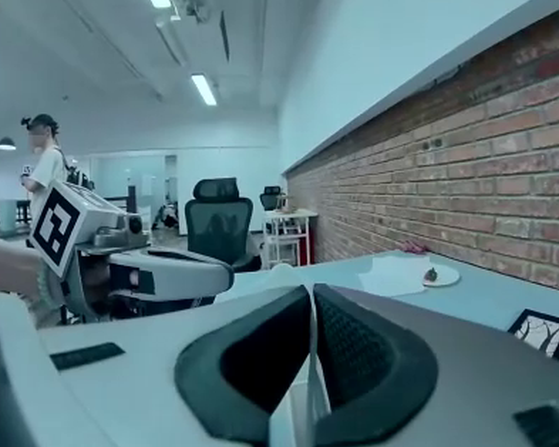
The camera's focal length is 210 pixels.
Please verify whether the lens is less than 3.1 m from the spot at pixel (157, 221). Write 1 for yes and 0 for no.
0
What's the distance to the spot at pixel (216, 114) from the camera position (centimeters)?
441.5 cm from the camera.
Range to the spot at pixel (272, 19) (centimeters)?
Depth: 185.4 cm.
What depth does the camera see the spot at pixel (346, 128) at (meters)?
About 1.233 m from the camera.
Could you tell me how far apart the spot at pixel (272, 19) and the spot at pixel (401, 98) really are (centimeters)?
Straight line: 227.6 cm.
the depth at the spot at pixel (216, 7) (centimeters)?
Maybe 161.5 cm.
